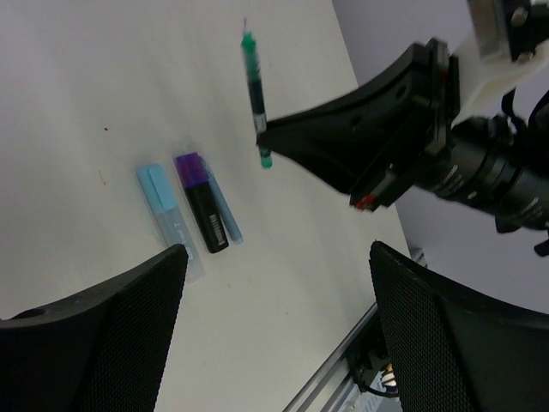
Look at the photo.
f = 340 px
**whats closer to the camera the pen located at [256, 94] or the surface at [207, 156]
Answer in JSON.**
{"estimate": "pen located at [256, 94]"}

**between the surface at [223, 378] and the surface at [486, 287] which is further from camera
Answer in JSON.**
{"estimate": "surface at [486, 287]"}

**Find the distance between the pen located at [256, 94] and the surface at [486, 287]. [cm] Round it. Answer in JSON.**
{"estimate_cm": 74}

